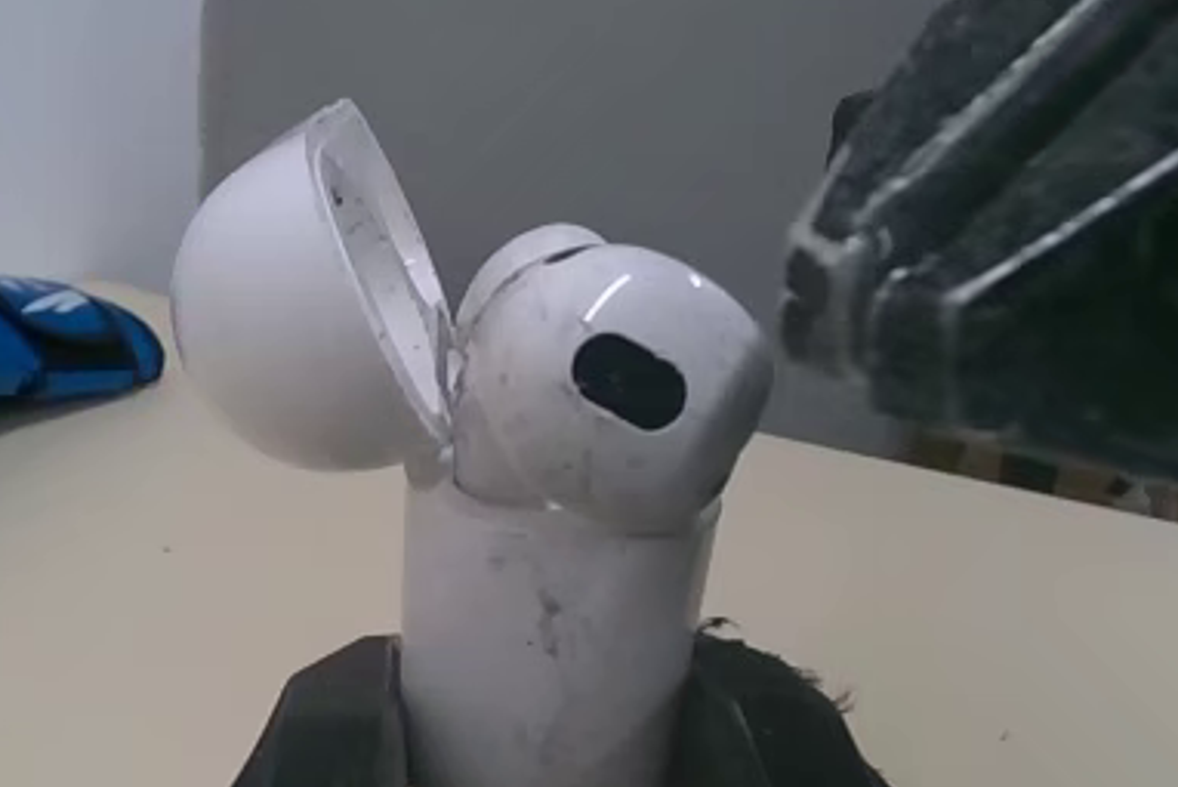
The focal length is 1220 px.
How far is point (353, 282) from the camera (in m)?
0.069
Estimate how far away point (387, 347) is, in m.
0.069
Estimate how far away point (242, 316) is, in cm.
7.0
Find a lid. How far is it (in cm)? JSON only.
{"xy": [309, 291], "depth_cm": 6.9}
